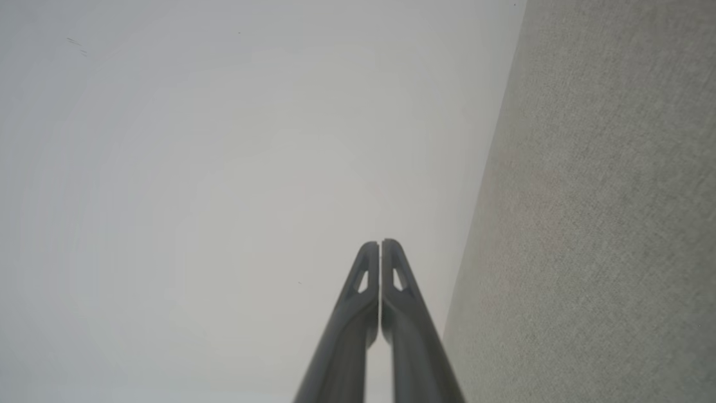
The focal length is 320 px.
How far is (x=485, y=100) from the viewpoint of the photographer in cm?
52.9

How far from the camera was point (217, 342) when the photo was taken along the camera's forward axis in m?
0.788

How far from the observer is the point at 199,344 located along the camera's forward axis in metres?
0.791

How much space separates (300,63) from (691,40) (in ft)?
1.557

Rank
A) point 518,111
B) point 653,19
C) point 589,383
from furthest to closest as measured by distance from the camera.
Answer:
point 518,111 > point 589,383 > point 653,19

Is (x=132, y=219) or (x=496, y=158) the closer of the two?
(x=496, y=158)

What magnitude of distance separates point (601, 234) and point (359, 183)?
450mm

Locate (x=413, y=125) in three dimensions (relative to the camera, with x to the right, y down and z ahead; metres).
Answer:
(0.098, -0.133, 0.551)

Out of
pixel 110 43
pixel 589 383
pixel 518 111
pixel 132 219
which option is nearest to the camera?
pixel 589 383

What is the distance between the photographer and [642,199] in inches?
5.86

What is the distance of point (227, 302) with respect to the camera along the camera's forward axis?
729mm

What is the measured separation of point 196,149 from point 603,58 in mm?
576

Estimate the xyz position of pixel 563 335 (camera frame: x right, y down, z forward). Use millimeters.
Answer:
(140, 91, 208)

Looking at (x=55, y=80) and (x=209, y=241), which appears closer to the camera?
(x=55, y=80)

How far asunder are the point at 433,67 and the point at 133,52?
465 mm

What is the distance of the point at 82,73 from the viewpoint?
1.628ft

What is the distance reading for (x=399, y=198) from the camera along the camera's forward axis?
61.5cm

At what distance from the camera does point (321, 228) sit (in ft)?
2.117

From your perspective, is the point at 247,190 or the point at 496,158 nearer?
the point at 496,158

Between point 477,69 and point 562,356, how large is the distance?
17.39 inches

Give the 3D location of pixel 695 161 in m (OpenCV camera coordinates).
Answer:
(0.144, -0.017, 0.123)

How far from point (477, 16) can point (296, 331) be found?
746mm

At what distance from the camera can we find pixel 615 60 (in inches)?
6.64
